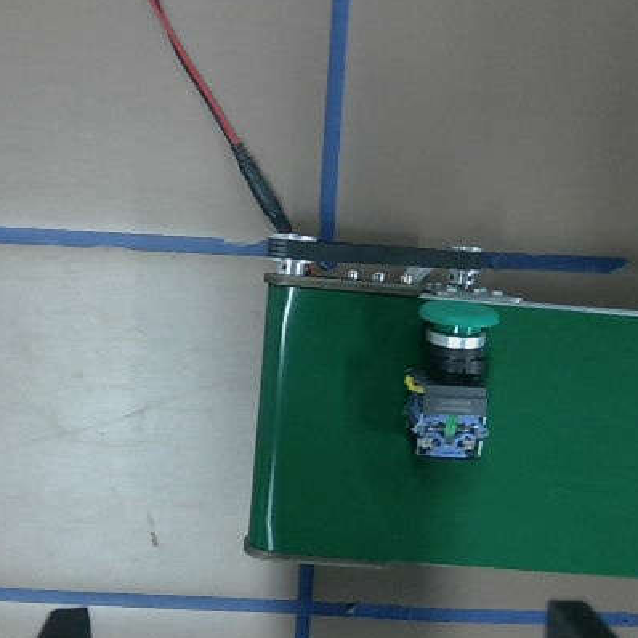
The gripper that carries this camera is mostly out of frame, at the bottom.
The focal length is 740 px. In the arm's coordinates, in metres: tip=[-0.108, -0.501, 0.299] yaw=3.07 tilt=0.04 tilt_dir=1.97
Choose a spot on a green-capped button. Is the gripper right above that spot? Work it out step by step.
Green-capped button: at (459, 318)
Spot straight below the gripper: (271, 392)
Gap right in the picture ≈ 0.094 m
Gap up in the picture ≈ 0.040 m
Picture right, in the arm's axes = (cos(yaw), sin(yaw)) = (cos(3.07), sin(3.07)) = (-0.997, 0.072)
Picture up, in the arm's axes = (-sin(yaw), cos(yaw)) = (-0.072, -0.997)
Move = gap right × picture right + gap up × picture up = 0.094 × (-0.997, 0.072) + 0.040 × (-0.072, -0.997) = (-0.097, -0.033) m
New position = tip + move = (-0.108, -0.501) + (-0.097, -0.033) = (-0.205, -0.534) m
Distance to move = √((-0.097)² + (-0.033)²) = 0.102 m
Lined up (within 0.02 m)? 0.102 ≥ 0.02, so no
